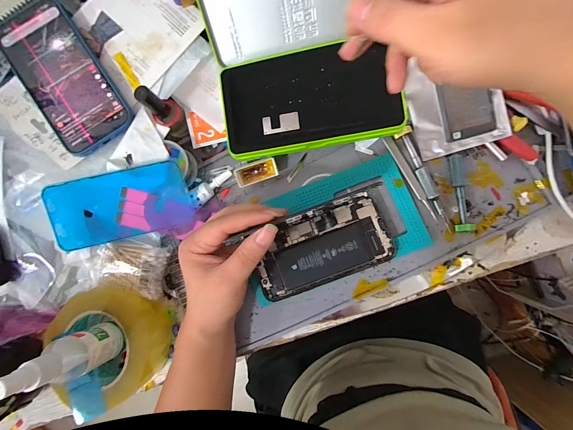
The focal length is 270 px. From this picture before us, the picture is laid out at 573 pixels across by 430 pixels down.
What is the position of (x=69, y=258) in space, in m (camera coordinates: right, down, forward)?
(-0.239, 0.048, 0.300)

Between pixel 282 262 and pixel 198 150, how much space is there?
168 millimetres

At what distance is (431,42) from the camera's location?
0.490 feet

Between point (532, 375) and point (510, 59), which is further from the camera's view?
point (532, 375)

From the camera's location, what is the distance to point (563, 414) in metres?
0.62

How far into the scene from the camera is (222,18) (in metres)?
0.28

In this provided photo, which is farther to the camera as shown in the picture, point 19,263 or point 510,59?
point 19,263

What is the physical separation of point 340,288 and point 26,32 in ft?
1.43

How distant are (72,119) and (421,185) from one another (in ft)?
1.25

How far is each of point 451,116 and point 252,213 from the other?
0.764 feet

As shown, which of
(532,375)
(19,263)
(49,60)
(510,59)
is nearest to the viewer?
(510,59)

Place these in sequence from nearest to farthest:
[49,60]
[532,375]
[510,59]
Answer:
[510,59]
[49,60]
[532,375]

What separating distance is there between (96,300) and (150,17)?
0.32 m

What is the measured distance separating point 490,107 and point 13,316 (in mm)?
575

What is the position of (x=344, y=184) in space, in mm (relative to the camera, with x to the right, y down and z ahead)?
(65, -34, 307)

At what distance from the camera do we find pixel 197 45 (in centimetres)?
30.8

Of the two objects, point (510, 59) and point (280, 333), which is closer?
point (510, 59)

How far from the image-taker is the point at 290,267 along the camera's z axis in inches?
11.72

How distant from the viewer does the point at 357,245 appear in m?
0.29

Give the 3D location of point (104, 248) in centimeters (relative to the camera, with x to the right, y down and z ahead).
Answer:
(-20.3, 3.7, 30.3)

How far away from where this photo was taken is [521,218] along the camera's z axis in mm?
283

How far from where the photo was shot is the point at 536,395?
684mm

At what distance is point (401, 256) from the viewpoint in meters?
0.30
